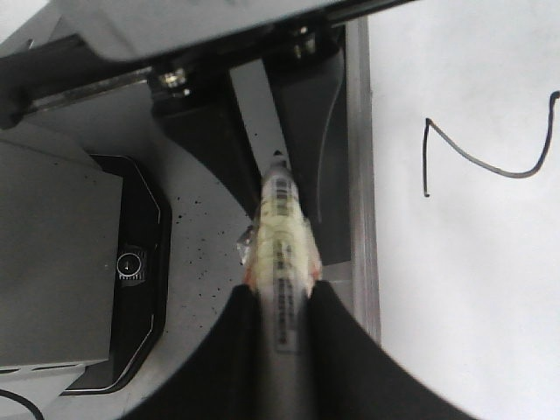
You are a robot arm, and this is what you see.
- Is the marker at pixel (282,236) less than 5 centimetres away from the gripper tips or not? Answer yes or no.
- yes
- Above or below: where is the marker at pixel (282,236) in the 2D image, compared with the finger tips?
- above
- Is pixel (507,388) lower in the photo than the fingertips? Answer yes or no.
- yes
